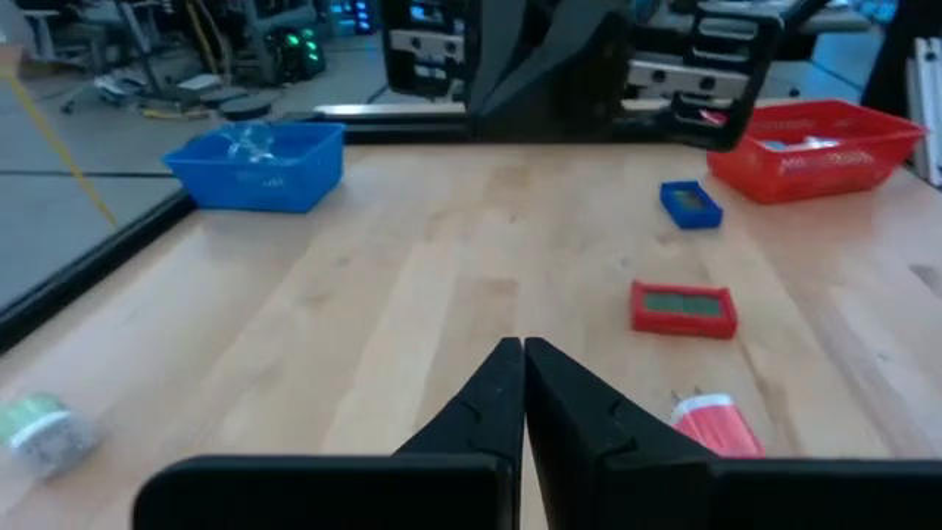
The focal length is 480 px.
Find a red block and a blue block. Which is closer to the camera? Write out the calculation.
Red block: at (682, 308), depth ≈ 30.4 cm
Blue block: at (689, 205), depth ≈ 41.3 cm
Depths: 30.4 < 41.3
Closer: red block
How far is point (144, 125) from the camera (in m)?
3.53
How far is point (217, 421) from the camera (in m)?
0.27
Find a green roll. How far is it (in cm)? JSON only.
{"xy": [43, 427], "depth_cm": 23.5}
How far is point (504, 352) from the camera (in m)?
0.10
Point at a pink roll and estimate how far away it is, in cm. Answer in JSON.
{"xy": [713, 424], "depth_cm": 21.4}
